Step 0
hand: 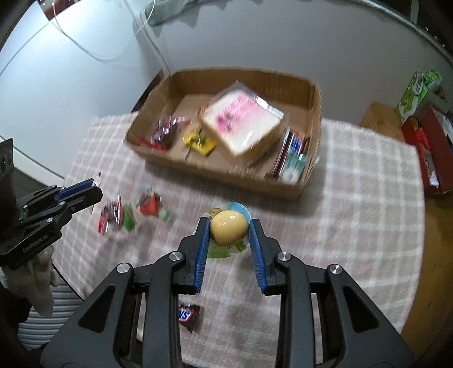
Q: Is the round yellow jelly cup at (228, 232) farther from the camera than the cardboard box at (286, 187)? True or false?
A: False
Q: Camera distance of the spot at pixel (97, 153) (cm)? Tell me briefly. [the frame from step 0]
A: Roughly 33.3cm.
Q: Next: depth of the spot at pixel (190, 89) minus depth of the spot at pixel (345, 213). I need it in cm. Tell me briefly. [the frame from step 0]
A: The spot at pixel (190, 89) sits 11.8cm further back.
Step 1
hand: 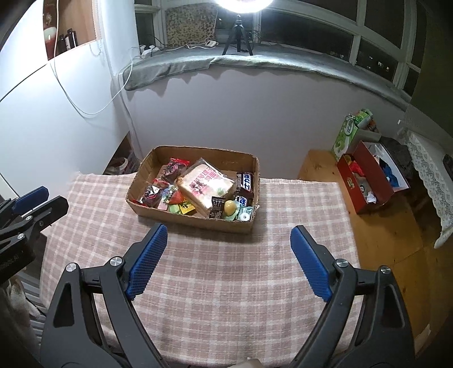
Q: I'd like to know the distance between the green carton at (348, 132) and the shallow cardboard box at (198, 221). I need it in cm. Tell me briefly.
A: ~81.3cm
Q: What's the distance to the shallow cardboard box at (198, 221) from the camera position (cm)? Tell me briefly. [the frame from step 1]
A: The camera is 30.1cm from the shallow cardboard box at (198, 221).
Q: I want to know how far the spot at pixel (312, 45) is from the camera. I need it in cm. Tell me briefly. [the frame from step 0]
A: The depth is 41.6cm.
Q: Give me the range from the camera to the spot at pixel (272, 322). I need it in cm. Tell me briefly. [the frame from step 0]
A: It's about 15.1cm away.
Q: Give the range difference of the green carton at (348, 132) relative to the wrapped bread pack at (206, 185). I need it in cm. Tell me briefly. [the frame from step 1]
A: 33.1cm farther.
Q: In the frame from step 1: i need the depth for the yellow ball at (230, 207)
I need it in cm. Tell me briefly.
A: The depth is 33.0cm.
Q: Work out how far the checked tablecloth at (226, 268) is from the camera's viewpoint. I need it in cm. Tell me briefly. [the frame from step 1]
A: Roughly 29.0cm from the viewpoint.
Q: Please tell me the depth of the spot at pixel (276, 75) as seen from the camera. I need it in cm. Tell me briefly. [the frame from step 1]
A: About 58.7cm.
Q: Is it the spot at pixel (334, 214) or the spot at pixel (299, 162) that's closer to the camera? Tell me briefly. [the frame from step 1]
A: That would be the spot at pixel (334, 214).
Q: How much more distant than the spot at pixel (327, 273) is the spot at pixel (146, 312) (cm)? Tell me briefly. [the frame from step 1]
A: Roughly 15.9cm.
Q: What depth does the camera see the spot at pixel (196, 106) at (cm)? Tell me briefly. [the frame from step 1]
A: Its depth is about 71.2cm.
